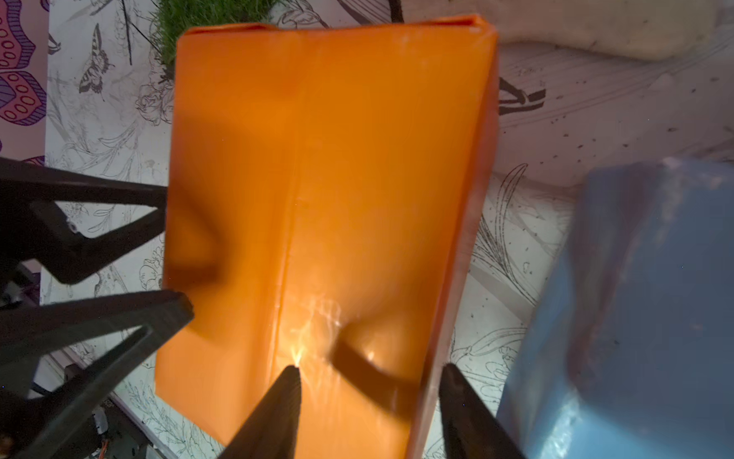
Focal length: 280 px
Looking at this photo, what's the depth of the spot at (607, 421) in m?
0.096 m from the camera.
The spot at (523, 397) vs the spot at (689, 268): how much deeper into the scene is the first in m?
Depth difference is 0.051 m.
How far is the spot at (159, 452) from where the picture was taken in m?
Looks like 0.365 m.
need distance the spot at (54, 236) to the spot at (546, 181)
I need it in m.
The distance is about 0.263 m.
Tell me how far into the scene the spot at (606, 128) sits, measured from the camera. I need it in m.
0.151 m, roughly.
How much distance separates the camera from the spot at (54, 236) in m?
It's 0.139 m away.
